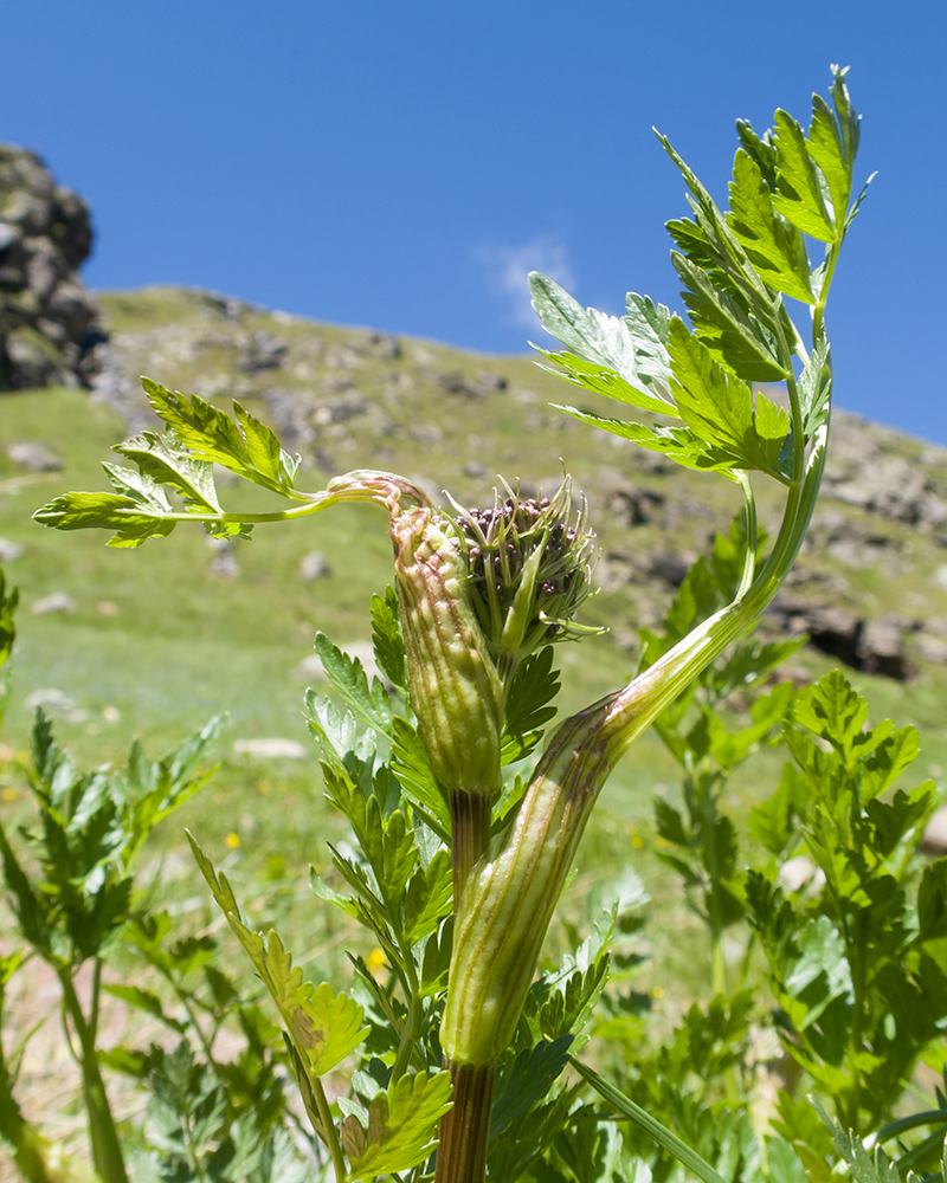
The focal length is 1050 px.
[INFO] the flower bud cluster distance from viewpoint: 9.1 inches
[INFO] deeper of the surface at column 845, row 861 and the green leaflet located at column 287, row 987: the surface at column 845, row 861
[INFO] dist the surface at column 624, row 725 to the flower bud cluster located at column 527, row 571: 1.5 inches
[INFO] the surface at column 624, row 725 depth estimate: 8.8 inches
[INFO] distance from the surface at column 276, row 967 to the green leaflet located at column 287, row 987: 0.2 inches
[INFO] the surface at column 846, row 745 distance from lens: 12.3 inches
